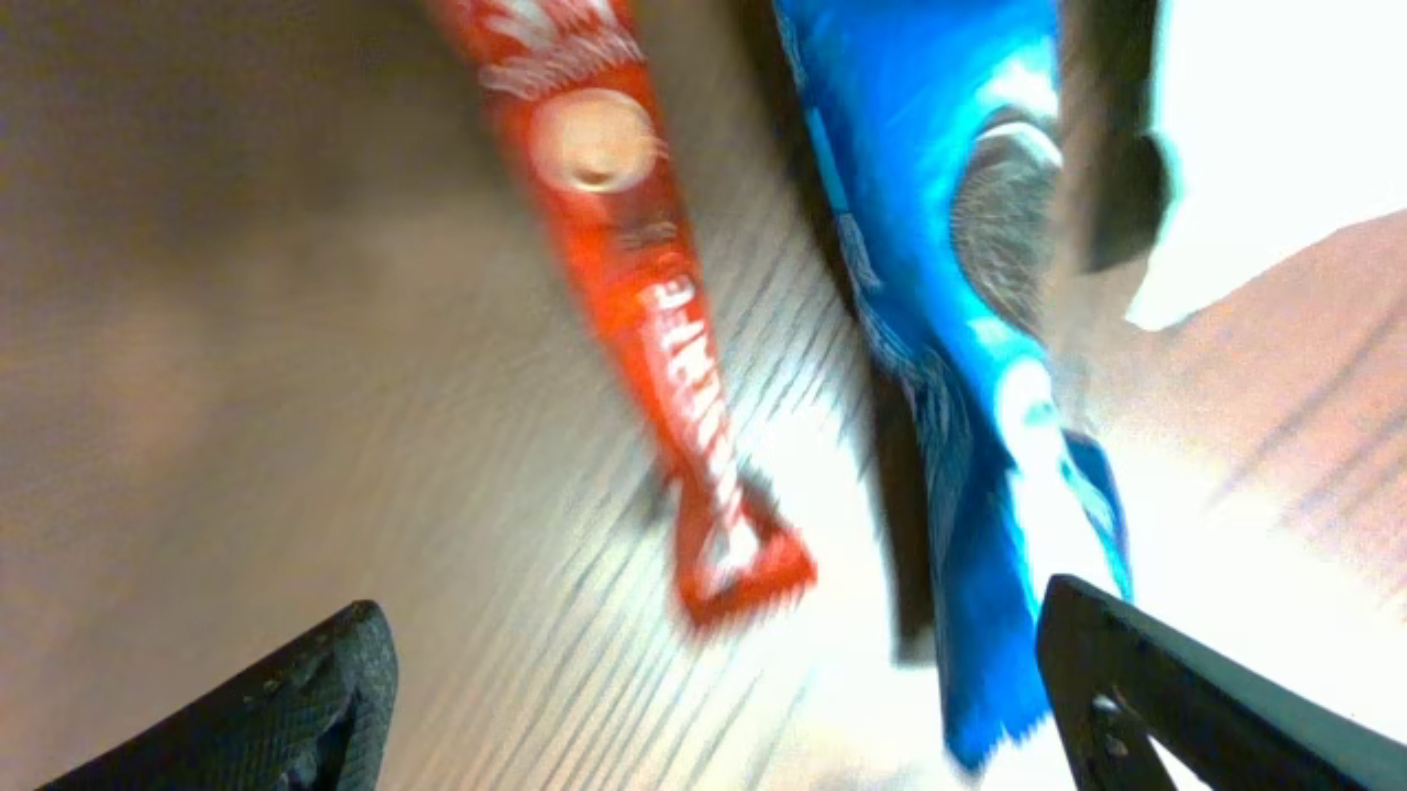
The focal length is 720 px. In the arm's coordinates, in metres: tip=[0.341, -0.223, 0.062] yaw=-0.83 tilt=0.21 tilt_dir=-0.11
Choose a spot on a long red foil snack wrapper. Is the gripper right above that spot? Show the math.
Long red foil snack wrapper: pixel (555, 53)
Going straight down, the gripper lands at: (650, 461)
Gap right in the picture: about -0.016 m
Gap up in the picture: about 0.082 m
Picture right, in the arm's axes = (cos(yaw), sin(yaw)) = (cos(-0.83), sin(-0.83)) = (0.675, -0.738)
Picture up, in the arm's axes = (-sin(yaw), cos(yaw)) = (0.738, 0.675)
Move = gap right * picture right + gap up * picture up = -0.016 * (0.675, -0.738) + 0.082 * (0.738, 0.675) = (0.050, 0.067) m
Goal = tip + move = (0.341, -0.223) + (0.050, 0.067) = (0.391, -0.156) m
Distance to move = sqrt(0.050^2 + 0.067^2) = 0.084 m
Lined up (within 0.02 m)? 0.084 >= 0.02, so no
